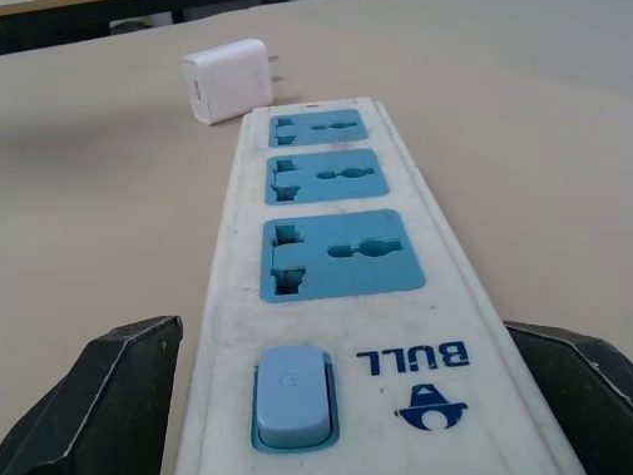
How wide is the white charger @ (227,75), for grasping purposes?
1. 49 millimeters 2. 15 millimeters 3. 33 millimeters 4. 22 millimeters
1.
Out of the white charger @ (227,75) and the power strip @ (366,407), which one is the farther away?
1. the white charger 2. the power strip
1.
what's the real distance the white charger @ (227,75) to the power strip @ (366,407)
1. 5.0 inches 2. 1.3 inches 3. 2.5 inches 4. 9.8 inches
4.
